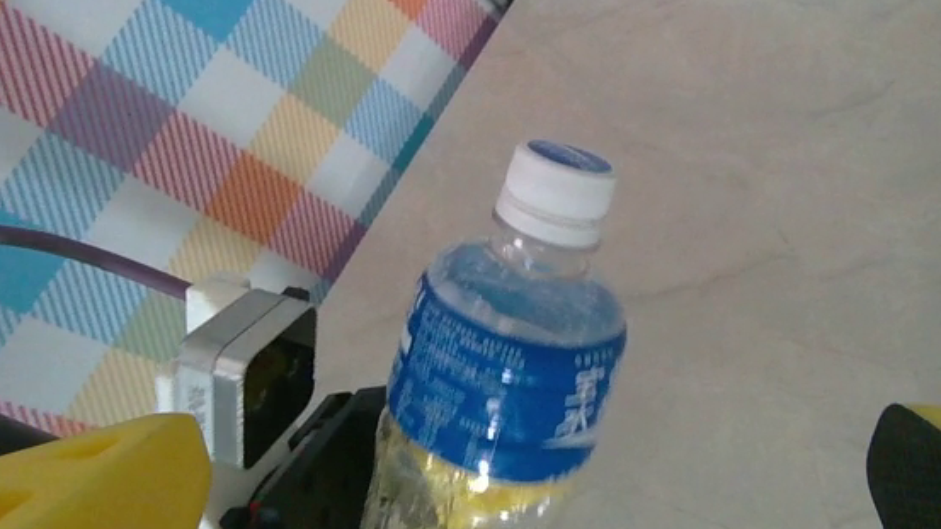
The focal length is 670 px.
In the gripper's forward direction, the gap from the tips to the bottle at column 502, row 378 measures 3 in.
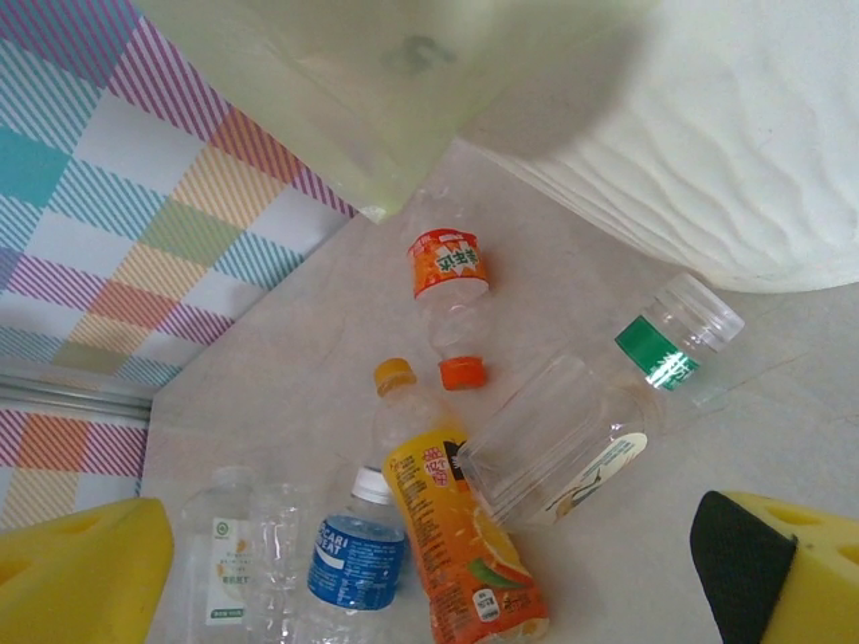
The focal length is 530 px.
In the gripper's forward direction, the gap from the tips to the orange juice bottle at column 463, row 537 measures 6 in.
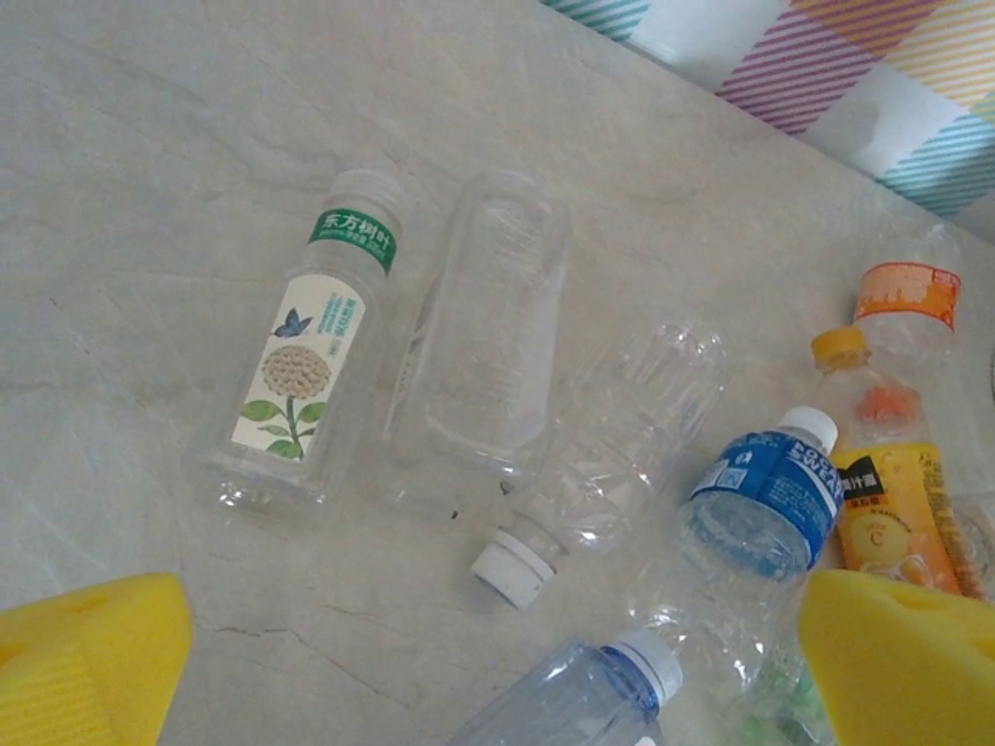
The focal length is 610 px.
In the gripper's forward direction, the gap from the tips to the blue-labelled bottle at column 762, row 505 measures 6 in.
